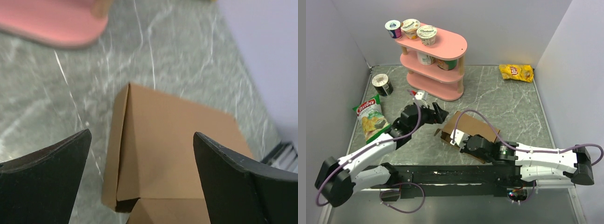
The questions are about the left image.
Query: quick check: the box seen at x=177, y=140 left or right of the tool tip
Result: It's right for the box seen at x=177, y=140.
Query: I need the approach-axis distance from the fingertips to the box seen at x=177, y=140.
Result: That'd be 6.9 centimetres.
